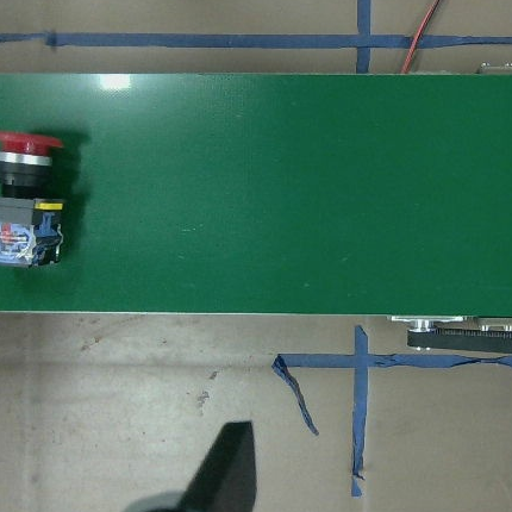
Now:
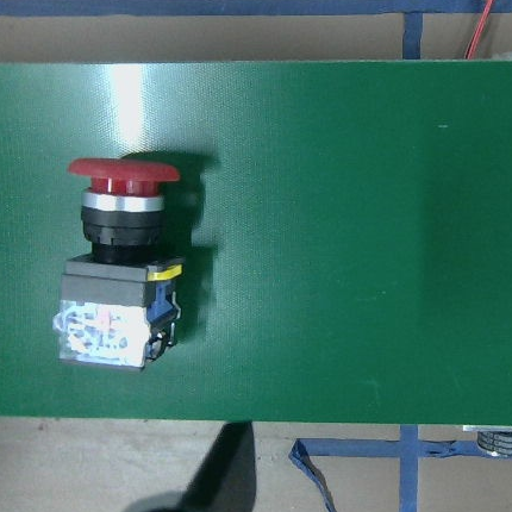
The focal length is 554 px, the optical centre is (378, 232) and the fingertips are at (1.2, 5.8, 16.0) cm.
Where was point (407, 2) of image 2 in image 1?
[359, 40]
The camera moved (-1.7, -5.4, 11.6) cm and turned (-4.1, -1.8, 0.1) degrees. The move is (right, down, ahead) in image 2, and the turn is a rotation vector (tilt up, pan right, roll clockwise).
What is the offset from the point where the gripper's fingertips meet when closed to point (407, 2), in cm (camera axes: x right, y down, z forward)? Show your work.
Match in image 1: (359, 40)
Lens distortion: small
With the camera's turn undone = (359, 40) rotated by (4.1, 1.8, -0.1) degrees = (376, -5)
Disparity in x = 376 − 407 = -31 px
Pixels from centre = 376 − 378 = -2 px
Depth = (focal length × move right − pixels from centre × move ahead) ÷ disparity = (554 × (-1.7) − (-2) × 11.6) ÷ (-31) = (-941.8 − (-23.2)) ÷ (-31) = -918.6 ÷ (-31) = 29.6 cm
Right of the camera = (x − centre x) × depth ÷ focal length = (407 − 378) × 29.6 ÷ 554 = 1.5 cm
Down from the camera = (y − centre y) × depth ÷ focal length = (2 − 232) × 29.6 ÷ 554 = -12.3 cm
Offset = (right, down, depth) − fingertips = (1.5, -12.3, 29.6) − (1.2, 5.8, 16.0) = (0.3, -18.1, 13.6) cm
Would the fingertips close on that exact spot? no
